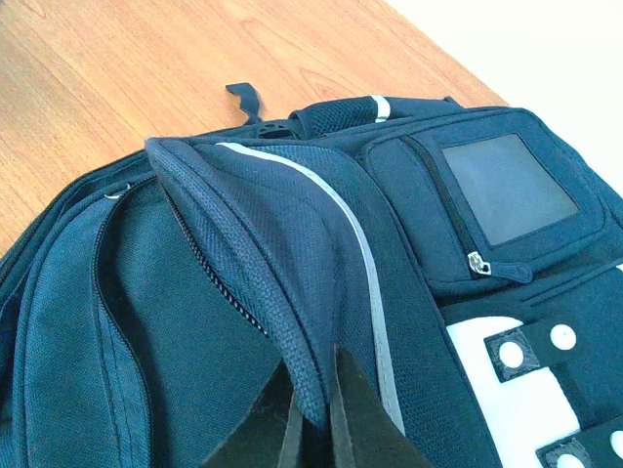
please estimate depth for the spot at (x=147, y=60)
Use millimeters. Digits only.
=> 375
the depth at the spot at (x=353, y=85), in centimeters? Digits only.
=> 42.7
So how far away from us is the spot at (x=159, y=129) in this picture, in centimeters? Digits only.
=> 34.2
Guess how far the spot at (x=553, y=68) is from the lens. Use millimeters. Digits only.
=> 436
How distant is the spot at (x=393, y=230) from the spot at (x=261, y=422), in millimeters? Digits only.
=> 157
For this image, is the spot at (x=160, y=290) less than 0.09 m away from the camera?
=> No.
